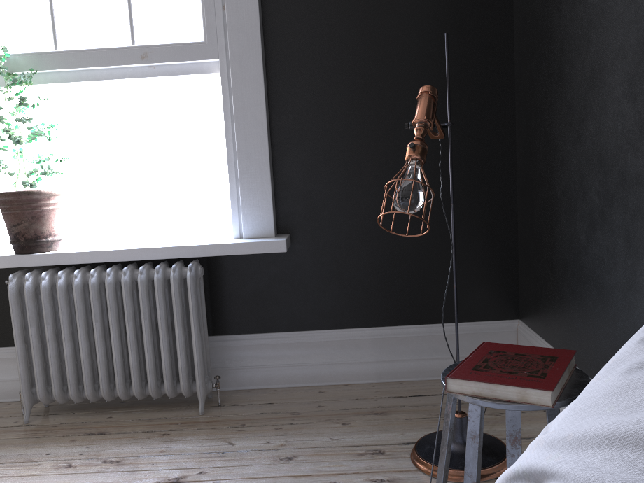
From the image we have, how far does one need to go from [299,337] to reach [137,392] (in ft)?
3.12

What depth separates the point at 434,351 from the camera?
144 inches

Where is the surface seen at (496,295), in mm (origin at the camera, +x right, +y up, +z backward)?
(1024, -314, -3630)

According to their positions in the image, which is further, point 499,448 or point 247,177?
point 247,177

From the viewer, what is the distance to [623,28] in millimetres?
2172

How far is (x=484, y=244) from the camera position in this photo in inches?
142

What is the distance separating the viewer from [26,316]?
342cm

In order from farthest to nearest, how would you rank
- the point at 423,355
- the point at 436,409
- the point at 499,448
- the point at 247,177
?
1. the point at 423,355
2. the point at 247,177
3. the point at 436,409
4. the point at 499,448

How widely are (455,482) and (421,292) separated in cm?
134

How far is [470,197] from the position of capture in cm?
357

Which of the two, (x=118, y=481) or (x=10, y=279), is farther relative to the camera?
(x=10, y=279)

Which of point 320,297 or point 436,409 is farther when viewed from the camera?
point 320,297

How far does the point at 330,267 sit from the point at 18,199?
1726 mm

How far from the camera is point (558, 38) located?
278 cm

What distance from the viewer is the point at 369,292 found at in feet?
12.0

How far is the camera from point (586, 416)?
2.96 feet

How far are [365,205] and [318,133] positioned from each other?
0.49 metres

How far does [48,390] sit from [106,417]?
0.36 m

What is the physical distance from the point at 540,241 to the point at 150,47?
91.7 inches

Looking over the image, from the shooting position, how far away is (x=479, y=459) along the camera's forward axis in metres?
2.02

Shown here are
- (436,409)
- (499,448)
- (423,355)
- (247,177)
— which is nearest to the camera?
(499,448)

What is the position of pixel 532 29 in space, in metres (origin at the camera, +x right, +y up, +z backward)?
(1.06, 1.07, -3.14)

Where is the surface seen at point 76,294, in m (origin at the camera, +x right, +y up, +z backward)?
(-1.30, -0.28, -3.28)
